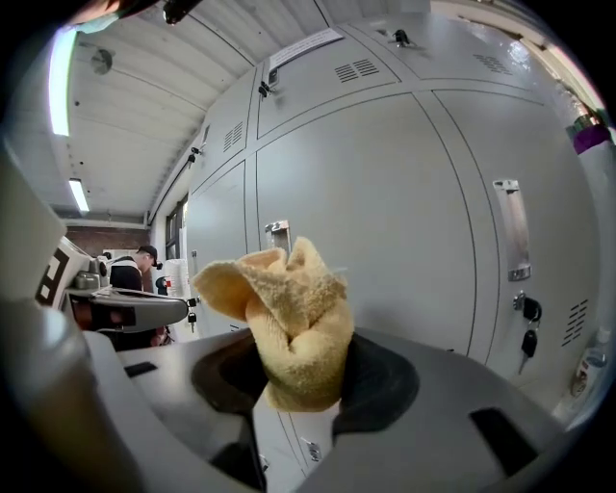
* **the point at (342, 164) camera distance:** 6.2 in
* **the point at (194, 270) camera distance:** 12.7 in
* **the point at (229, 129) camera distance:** 11.1 in
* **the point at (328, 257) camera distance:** 6.4 in
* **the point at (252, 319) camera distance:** 2.8 in
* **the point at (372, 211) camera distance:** 5.6 in
